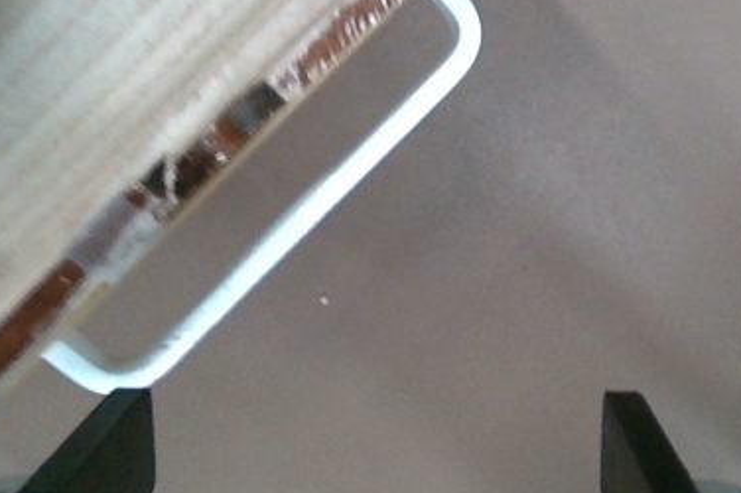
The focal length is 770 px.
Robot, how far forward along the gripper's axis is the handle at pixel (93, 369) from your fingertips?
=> 5.0 centimetres forward.
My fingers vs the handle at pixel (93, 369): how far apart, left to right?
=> About 8.4 centimetres left, I think.
